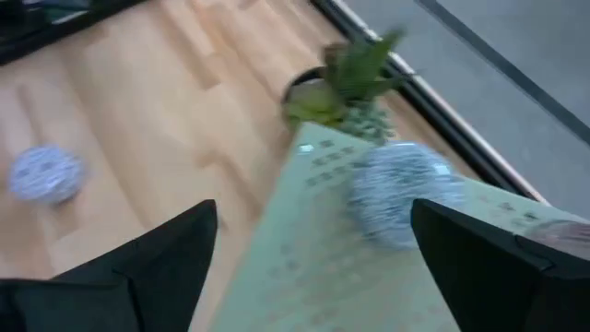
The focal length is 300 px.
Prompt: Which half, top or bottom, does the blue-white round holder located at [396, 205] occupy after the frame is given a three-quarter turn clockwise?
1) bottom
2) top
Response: 2

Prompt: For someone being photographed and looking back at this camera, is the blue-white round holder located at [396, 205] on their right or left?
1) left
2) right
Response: 1

